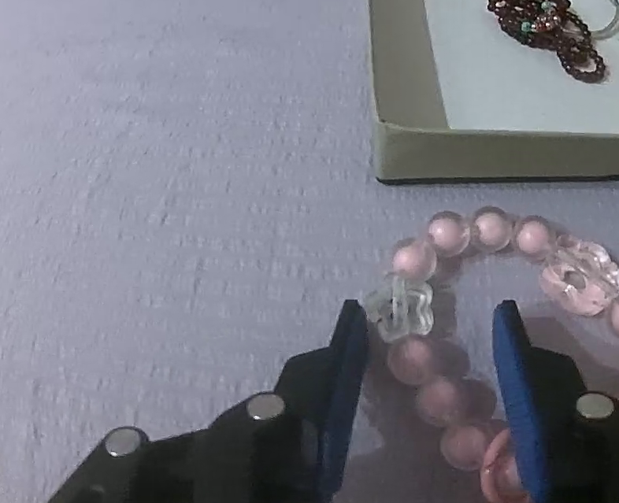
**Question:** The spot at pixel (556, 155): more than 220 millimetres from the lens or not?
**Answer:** No.

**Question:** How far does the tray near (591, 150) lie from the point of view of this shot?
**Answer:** 128 millimetres.

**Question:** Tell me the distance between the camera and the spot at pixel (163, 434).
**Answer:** 123 millimetres.

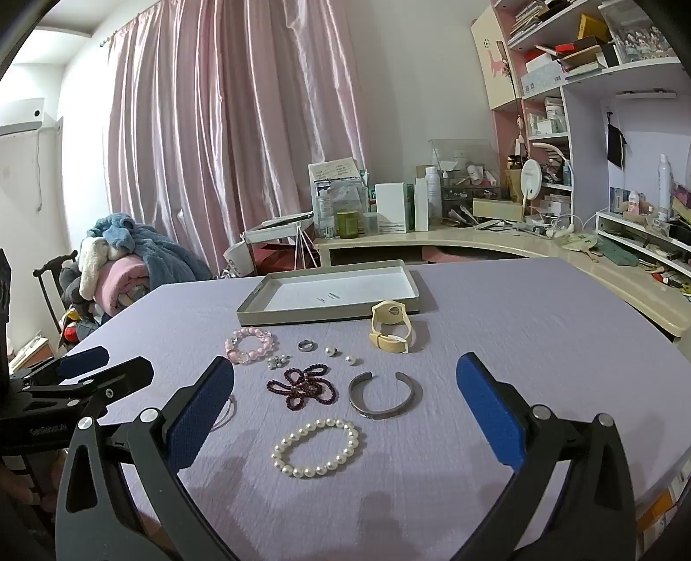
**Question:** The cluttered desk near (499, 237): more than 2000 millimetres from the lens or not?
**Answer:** No.

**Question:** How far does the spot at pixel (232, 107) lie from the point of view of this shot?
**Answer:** 1033 millimetres.

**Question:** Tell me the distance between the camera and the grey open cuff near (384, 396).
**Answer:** 254 millimetres.

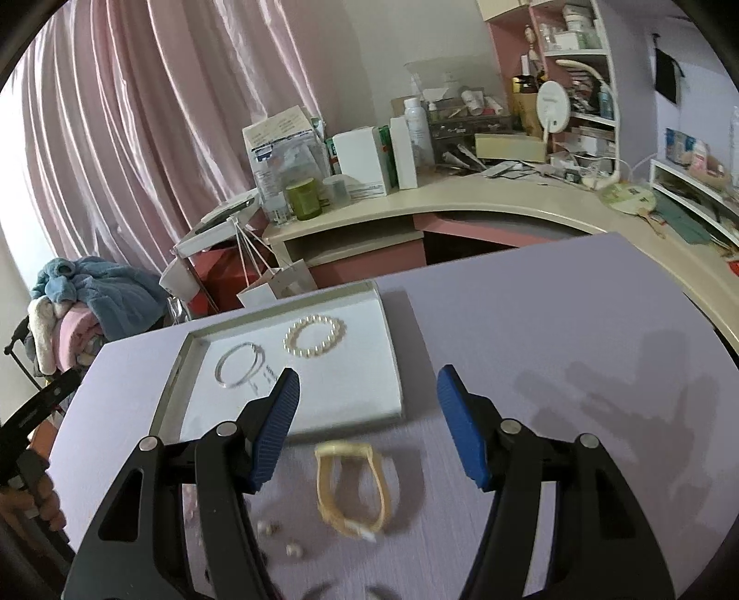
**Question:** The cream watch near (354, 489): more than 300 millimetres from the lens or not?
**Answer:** No.

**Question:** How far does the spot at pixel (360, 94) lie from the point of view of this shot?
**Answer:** 804 millimetres.

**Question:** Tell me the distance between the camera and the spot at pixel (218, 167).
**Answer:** 822 millimetres.

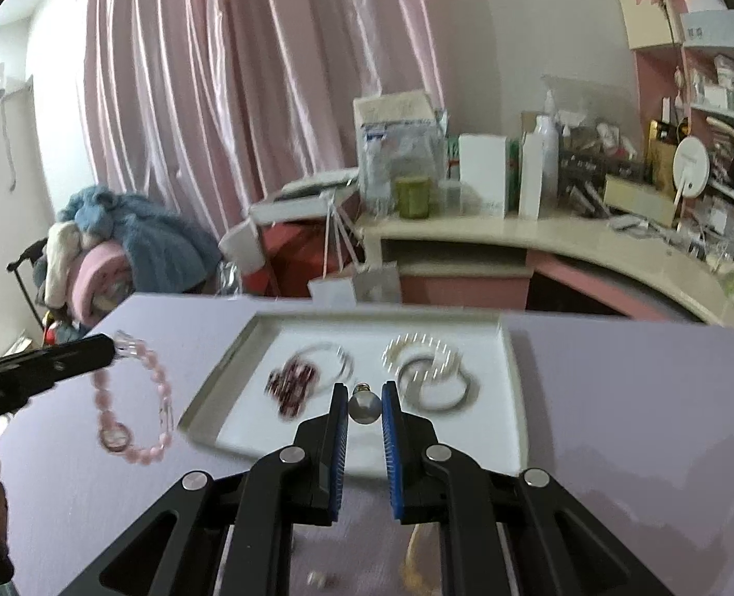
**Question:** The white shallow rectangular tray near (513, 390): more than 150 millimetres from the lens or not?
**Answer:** Yes.

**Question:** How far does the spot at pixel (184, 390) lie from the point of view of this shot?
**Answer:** 320 millimetres.

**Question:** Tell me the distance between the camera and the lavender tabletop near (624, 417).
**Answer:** 206 millimetres.

